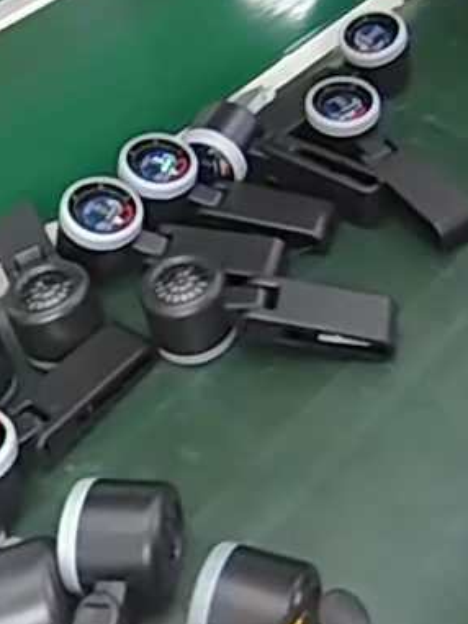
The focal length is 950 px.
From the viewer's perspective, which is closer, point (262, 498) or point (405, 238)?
point (262, 498)

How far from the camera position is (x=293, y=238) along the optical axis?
2.291 feet

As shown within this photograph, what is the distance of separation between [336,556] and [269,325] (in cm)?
14.7

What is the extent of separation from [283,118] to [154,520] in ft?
1.130

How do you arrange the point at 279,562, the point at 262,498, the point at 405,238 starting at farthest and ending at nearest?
the point at 405,238 → the point at 262,498 → the point at 279,562

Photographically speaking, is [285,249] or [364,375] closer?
[364,375]

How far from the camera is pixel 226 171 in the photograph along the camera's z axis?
72.9 cm

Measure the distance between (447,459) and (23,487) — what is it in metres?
0.257

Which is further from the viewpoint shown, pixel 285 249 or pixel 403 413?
pixel 285 249

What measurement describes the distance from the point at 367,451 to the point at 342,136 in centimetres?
25.1

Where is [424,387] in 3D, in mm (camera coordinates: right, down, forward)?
(120, 47, 608)

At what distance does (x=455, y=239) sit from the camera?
2.213 feet

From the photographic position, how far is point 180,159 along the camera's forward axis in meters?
0.713

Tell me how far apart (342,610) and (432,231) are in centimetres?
33.7

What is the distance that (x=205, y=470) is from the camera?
0.610m

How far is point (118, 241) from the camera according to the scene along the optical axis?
67.7 cm

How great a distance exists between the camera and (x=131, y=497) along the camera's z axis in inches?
21.27

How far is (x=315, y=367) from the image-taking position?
63.3 centimetres

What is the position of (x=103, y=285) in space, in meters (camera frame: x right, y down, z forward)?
(-0.093, -0.020, 0.697)

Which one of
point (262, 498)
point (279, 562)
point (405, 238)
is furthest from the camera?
point (405, 238)

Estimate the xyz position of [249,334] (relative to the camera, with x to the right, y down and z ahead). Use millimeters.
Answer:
(11, 14, 644)

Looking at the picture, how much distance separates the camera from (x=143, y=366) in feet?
2.104

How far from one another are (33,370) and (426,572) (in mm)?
291
